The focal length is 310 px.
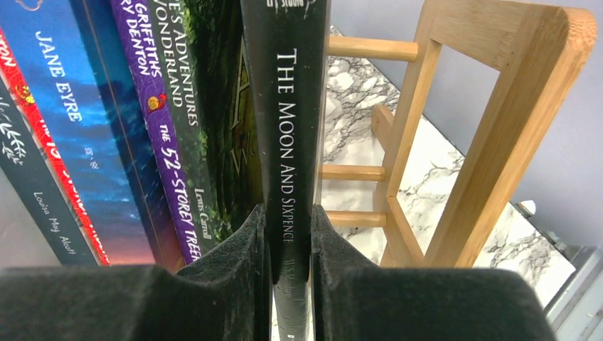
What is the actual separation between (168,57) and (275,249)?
75mm

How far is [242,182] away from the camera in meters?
0.15

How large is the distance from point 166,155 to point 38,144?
55 mm

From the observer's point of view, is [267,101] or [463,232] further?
[463,232]

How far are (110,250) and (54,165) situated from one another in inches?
1.79

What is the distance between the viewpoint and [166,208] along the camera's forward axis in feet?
0.48

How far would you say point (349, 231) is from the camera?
0.33 meters

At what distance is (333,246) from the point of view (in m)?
0.09

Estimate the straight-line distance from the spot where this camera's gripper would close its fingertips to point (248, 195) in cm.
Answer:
2.6

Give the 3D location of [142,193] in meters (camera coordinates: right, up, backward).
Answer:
(-0.069, -0.009, -0.132)

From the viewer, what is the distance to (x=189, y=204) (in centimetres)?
14.0

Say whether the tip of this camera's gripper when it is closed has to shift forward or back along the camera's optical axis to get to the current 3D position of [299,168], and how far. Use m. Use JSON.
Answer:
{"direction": "back", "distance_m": 0.066}

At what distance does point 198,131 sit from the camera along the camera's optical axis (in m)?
0.12

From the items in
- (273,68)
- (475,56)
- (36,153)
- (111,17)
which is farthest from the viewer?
(475,56)

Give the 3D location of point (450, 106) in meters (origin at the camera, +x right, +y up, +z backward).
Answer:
(0.172, 0.077, -0.359)

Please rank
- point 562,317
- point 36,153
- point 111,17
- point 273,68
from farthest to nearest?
point 562,317 → point 36,153 → point 111,17 → point 273,68

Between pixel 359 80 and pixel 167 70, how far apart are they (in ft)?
0.98

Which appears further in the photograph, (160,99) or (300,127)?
(160,99)

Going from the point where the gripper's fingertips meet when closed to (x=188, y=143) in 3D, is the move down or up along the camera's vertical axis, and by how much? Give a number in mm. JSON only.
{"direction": "up", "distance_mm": 30}

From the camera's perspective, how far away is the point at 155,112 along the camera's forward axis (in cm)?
11.8

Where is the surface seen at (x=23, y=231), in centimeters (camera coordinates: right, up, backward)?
(-13.5, -2.8, -14.7)

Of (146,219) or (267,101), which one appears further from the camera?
(146,219)

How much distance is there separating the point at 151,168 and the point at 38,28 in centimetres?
6.0

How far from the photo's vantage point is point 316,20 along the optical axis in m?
0.06

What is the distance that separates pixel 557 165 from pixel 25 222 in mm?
424

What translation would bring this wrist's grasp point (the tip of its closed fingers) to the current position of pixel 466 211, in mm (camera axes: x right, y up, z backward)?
(95, -2, -18)

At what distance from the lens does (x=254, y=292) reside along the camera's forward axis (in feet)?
0.24
